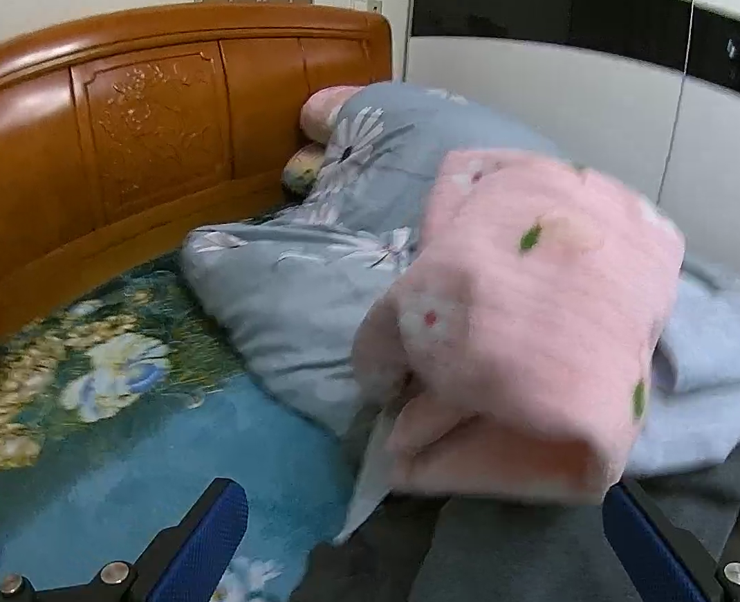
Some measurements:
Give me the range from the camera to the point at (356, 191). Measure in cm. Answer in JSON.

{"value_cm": 82.1}

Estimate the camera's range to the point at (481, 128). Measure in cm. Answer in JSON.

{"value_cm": 80.9}

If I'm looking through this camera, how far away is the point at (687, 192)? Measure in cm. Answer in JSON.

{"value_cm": 99.8}

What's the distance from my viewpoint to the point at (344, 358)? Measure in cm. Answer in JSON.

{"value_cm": 49.7}

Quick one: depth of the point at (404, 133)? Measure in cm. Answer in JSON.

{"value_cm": 81.8}

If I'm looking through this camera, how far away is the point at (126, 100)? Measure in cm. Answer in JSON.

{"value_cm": 74.2}

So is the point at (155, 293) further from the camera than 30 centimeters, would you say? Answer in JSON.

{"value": true}

